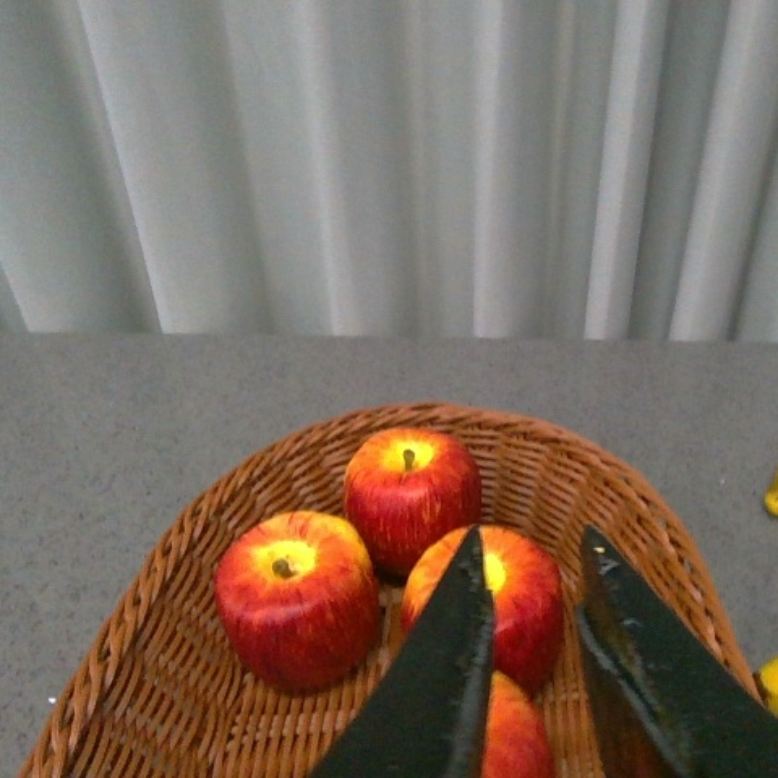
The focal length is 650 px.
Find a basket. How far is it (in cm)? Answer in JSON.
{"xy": [161, 701], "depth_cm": 25.4}
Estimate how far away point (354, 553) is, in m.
0.274
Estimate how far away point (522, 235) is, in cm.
57.2
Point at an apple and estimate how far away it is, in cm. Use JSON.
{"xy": [294, 584], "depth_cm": 26.0}
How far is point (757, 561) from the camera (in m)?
0.368
